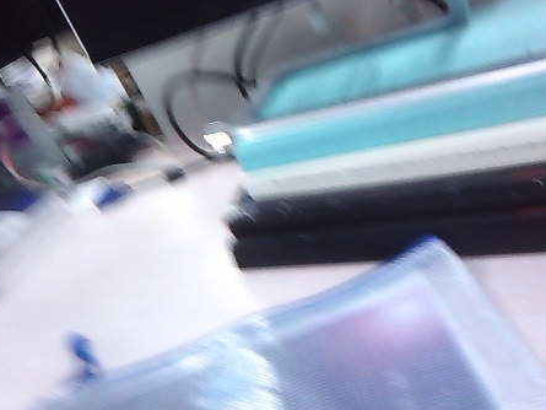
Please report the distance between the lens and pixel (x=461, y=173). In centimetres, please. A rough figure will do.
39
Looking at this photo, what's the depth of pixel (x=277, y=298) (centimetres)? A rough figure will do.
42
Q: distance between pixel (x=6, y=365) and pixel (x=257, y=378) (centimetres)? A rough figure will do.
26
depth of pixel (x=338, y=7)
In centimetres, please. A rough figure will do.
56
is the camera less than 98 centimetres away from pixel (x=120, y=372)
yes
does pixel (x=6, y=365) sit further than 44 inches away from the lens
no
